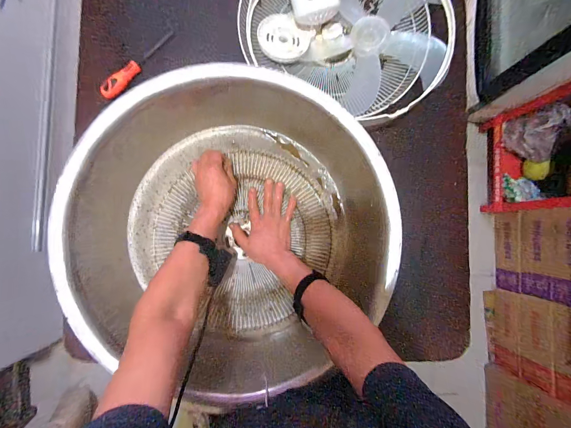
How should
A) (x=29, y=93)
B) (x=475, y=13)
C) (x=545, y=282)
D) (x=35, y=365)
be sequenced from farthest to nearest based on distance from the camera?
(x=35, y=365) > (x=475, y=13) > (x=545, y=282) > (x=29, y=93)

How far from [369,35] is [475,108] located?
2.896 feet

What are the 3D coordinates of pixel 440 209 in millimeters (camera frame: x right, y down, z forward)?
(409, -12, 768)

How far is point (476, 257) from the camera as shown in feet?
4.73

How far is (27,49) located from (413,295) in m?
1.44

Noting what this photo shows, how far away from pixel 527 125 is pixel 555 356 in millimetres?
895

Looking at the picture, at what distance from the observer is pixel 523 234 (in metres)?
1.22

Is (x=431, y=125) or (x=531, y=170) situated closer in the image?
(x=431, y=125)

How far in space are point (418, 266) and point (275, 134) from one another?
0.53 metres

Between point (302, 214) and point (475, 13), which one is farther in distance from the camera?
point (475, 13)

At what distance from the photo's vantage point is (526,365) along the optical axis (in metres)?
1.18

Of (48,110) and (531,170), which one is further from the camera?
(531,170)

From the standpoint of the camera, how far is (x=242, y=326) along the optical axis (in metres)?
0.64

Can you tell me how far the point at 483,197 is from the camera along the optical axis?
143.7cm

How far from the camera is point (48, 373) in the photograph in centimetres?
141.0

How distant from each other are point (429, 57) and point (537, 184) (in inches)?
39.52

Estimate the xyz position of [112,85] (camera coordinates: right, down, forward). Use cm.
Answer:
(-39.2, -28.9, 65.8)

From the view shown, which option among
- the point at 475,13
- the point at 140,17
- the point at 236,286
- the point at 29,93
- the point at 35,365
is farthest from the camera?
the point at 35,365

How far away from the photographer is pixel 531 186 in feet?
4.21

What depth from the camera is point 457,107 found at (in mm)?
726

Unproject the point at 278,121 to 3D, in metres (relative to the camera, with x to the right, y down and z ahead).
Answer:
(-0.017, -0.221, 0.698)

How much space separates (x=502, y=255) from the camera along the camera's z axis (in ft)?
4.34

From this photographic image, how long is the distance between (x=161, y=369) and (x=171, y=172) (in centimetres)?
42.6
